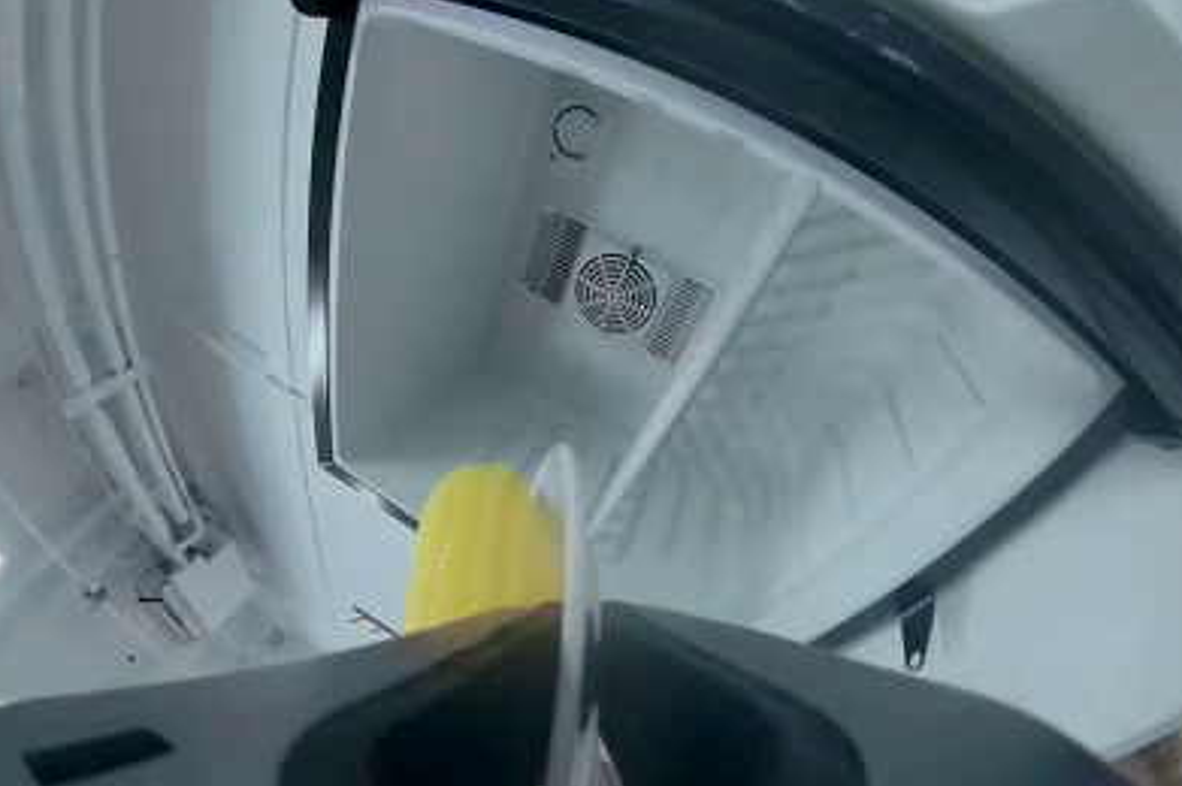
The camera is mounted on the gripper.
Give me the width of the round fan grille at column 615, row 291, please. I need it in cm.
Roughly 7.7cm.
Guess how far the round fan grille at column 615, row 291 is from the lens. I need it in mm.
Roughly 427mm.
